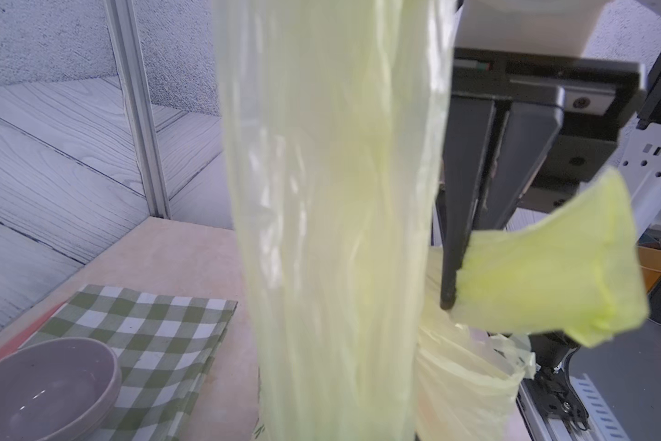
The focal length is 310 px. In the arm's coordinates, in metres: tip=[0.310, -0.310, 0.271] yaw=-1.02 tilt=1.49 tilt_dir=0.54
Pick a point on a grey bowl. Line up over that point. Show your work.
Grey bowl: at (23, 414)
Going straight down, the gripper lands at: (355, 433)
Gap right in the image ≈ -0.287 m
Gap up in the image ≈ 0.122 m
Image right, in the arm's axes = (cos(yaw), sin(yaw)) = (cos(-1.02), sin(-1.02)) = (0.523, -0.852)
Image up, in the arm's axes = (-sin(yaw), cos(yaw)) = (0.852, 0.523)
Move = gap right × image right + gap up × image up = -0.287 × (0.523, -0.852) + 0.122 × (0.852, 0.523) = (-0.046, 0.308) m
New position = tip + move = (0.310, -0.310) + (-0.046, 0.308) = (0.264, -0.002) m
Length of the move = √((-0.046)² + 0.308²) = 0.311 m
Lined up to begin with (within 0.02 m)? 0.311 ≥ 0.02, so no
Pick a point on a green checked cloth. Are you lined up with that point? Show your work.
Green checked cloth: at (165, 334)
Going straight down, the gripper lands at: (355, 433)
Gap right in the image ≈ -0.224 m
Gap up in the image ≈ 0.247 m
Image right, in the arm's axes = (cos(yaw), sin(yaw)) = (cos(-1.02), sin(-1.02)) = (0.523, -0.852)
Image up, in the arm's axes = (-sin(yaw), cos(yaw)) = (0.852, 0.523)
Move = gap right × image right + gap up × image up = -0.224 × (0.523, -0.852) + 0.247 × (0.852, 0.523) = (0.093, 0.320) m
New position = tip + move = (0.310, -0.310) + (0.093, 0.320) = (0.403, 0.010) m
Length of the move = √(0.093² + 0.320²) = 0.333 m
Lined up (within 0.02 m)? 0.333 ≥ 0.02, so no
